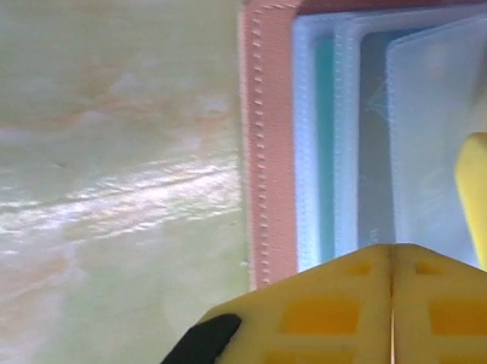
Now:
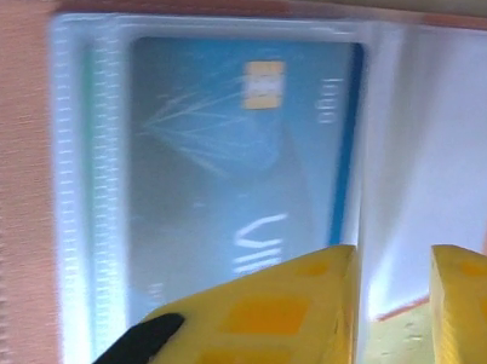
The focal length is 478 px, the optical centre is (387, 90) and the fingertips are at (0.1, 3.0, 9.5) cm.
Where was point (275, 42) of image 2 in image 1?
[447, 27]
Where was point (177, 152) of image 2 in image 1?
[385, 122]
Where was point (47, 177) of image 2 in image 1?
[291, 137]
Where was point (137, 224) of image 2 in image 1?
[362, 182]
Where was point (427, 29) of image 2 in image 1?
out of view
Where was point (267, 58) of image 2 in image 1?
[442, 41]
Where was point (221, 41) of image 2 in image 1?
[412, 31]
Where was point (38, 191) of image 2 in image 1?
[286, 148]
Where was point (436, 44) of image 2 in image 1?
out of view
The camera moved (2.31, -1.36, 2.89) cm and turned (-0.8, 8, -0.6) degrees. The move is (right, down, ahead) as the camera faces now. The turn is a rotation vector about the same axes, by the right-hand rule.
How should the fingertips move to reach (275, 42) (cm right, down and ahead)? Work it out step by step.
Match in image 1: (447, 27)
Lens distortion: small
With the camera's turn undone = (447, 27) rotated by (0.8, -8, 0.6) degrees = (381, 21)
Shift in x = 381 - 275 = 106 px
Pixels from centre = 381 - 387 = -6 px
Depth = (focal length × move right - pixels from centre × move ahead) / shift = (478 × 2.31 - (-6) × 2.89) / 106 = (1104.18 - (-17.34)) / 106 = 1121.52 / 106 = 10.6 cm
Right of the camera = (x - centre x) × depth / focal length = (275 - 387) × 10.6 / 478 = -2.5 cm
Down from the camera = (y - centre y) × depth / focal length = (42 - 90) × 10.6 / 478 = -1.1 cm
Offset = (right, down, depth) - fingertips = (-2.5, -1.1, 10.6) - (0.1, 3.0, 9.5) = (-2.6, -4.1, 1.1) cm
Between the fingers? no
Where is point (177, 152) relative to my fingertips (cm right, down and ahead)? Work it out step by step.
Match in image 1: (385, 122)
Lens distortion: small
With the camera's turn undone = (385, 122) rotated by (0.8, -8, 0.6) degrees = (318, 115)
Shift in x = 318 - 177 = 141 px
Pixels from centre = 318 - 387 = -69 px
Depth = (focal length × move right - pixels from centre × move ahead) / shift = (478 × 2.31 - (-69) × 2.89) / 141 = (1104.18 - (-199.41)) / 141 = 1303.59 / 141 = 9.2 cm
Right of the camera = (x - centre x) × depth / focal length = (177 - 387) × 9.2 / 478 = -4.0 cm
Down from the camera = (y - centre y) × depth / focal length = (152 - 90) × 9.2 / 478 = 1.2 cm
Offset = (right, down, depth) - fingertips = (-4.0, 1.2, 9.2) - (0.1, 3.0, 9.5) = (-4.1, -1.8, -0.3) cm
Between the fingers? maybe
